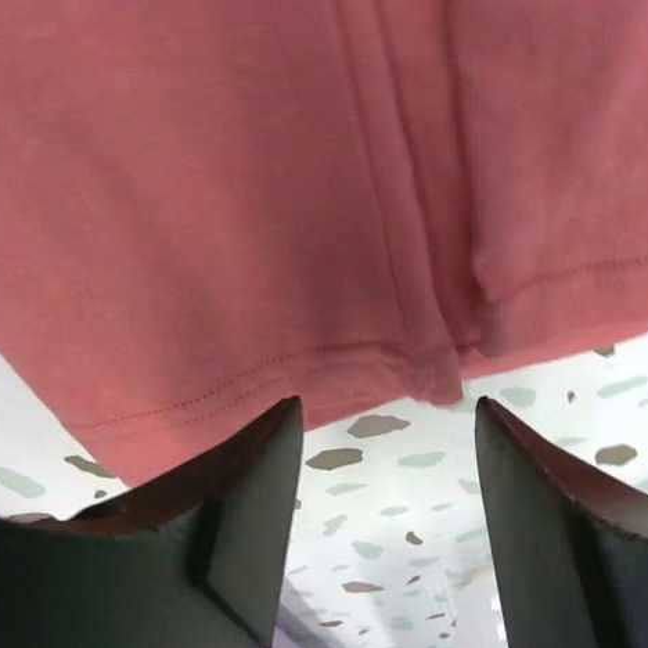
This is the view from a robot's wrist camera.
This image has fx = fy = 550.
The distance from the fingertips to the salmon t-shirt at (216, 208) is 6.7 cm.
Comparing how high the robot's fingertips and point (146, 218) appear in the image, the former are lower.
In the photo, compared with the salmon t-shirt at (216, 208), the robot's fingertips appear lower.
